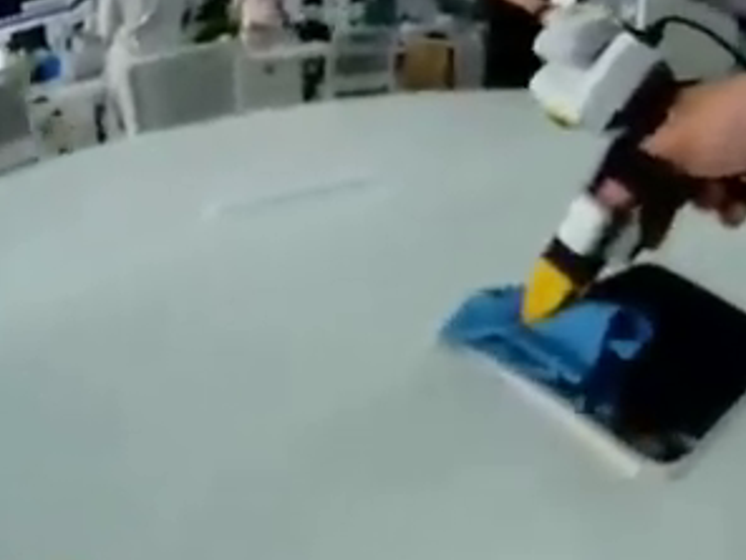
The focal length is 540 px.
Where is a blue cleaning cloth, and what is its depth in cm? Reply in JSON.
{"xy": [578, 351], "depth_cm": 31.6}
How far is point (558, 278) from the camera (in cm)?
31.7
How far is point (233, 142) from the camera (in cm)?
87.0
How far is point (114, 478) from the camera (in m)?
0.258
